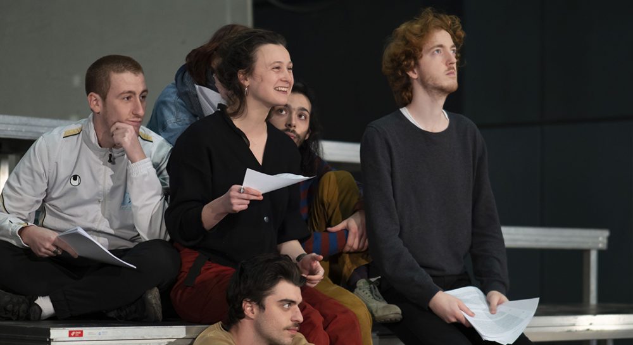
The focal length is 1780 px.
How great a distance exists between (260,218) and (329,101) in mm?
9603

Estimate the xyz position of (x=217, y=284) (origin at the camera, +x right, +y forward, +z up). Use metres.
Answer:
(-0.29, 5.13, -0.32)

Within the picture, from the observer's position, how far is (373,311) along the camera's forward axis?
18.5ft

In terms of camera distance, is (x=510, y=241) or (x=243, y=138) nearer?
(x=243, y=138)

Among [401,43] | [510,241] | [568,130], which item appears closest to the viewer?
[401,43]

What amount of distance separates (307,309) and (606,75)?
7.32 metres

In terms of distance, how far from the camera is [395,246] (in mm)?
5590

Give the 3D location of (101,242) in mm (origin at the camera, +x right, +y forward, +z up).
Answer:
(-682, 5641, -221)

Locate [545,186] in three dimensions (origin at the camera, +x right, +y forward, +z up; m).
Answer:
(1.64, 12.73, -0.10)

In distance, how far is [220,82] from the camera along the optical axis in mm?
5961

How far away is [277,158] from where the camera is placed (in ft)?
18.5

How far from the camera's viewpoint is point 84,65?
9.16m

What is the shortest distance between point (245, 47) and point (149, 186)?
0.55 m

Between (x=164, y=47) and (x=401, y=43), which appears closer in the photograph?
(x=401, y=43)

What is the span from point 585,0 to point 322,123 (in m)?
3.36

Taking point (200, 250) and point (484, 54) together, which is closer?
point (200, 250)

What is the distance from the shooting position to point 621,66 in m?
11.9

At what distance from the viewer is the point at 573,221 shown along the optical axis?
1241 cm

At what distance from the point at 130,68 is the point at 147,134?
0.29 meters

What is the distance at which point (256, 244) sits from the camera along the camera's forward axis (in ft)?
17.6

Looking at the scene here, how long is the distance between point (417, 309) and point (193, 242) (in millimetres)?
781

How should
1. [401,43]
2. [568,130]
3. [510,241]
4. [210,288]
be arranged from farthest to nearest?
1. [568,130]
2. [510,241]
3. [401,43]
4. [210,288]

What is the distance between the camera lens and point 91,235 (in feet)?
18.5
